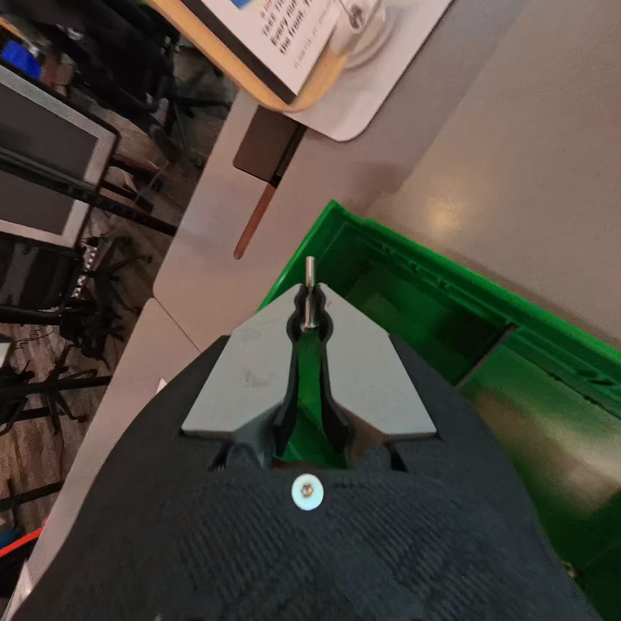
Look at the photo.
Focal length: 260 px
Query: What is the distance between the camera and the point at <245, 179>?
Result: It's about 39.6 cm away.
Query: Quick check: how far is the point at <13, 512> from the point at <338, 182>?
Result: Straight line: 452.1 cm.
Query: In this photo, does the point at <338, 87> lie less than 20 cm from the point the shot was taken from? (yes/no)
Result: no
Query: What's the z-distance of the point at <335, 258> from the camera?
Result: Roughly 23.6 cm.
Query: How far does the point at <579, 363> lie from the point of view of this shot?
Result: It's 14.1 cm away.
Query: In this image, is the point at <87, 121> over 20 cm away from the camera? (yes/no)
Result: yes
